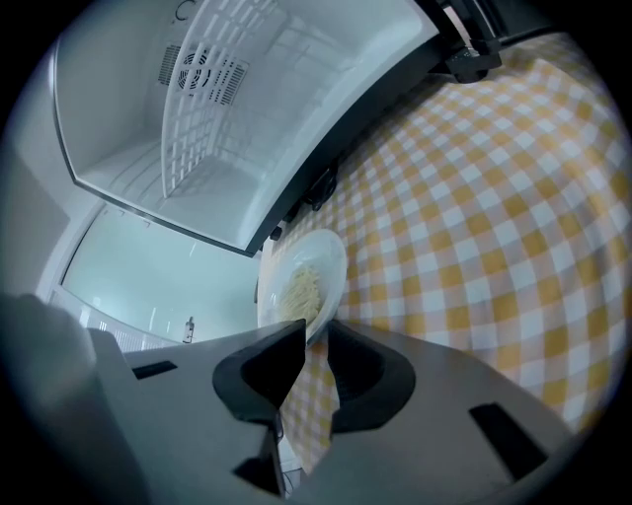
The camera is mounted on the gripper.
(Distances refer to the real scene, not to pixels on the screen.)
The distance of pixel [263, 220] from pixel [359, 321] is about 17.6 cm.
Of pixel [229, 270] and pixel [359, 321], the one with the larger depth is pixel [229, 270].
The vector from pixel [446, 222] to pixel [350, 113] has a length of 11.0 cm.
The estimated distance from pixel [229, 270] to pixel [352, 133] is 148.0 cm.
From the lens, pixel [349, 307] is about 10.6 cm away.
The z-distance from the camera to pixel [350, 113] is 9.5 cm.
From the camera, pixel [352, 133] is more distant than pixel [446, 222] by 4.7 cm.
